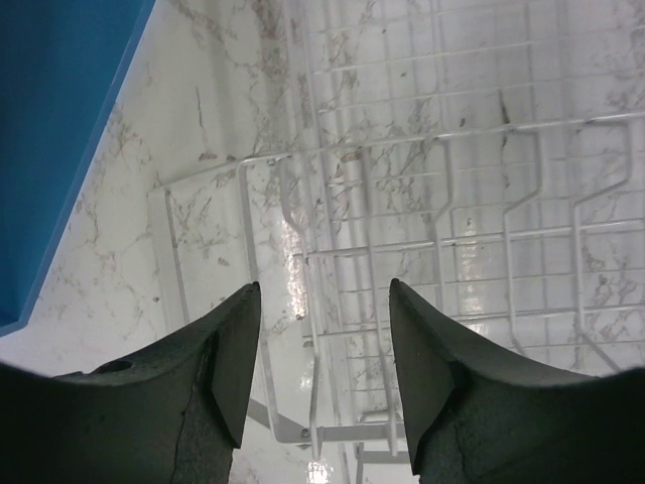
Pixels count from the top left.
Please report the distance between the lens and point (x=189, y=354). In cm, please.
roughly 8.2 cm
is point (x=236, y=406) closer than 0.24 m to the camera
yes
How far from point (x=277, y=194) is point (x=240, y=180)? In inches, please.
roughly 1.3 in
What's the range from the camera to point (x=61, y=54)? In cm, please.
roughly 32.7 cm
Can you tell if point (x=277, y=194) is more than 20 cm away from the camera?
yes
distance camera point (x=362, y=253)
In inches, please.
roughly 13.1 in
